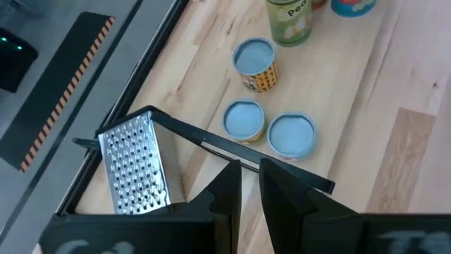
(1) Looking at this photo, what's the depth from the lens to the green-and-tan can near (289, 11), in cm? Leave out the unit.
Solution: 31.6
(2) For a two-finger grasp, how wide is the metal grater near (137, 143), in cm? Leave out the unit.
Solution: 12.3
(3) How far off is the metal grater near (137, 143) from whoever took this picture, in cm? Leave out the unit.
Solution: 39.5
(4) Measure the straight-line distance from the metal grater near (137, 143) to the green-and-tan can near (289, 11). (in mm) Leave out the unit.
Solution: 317
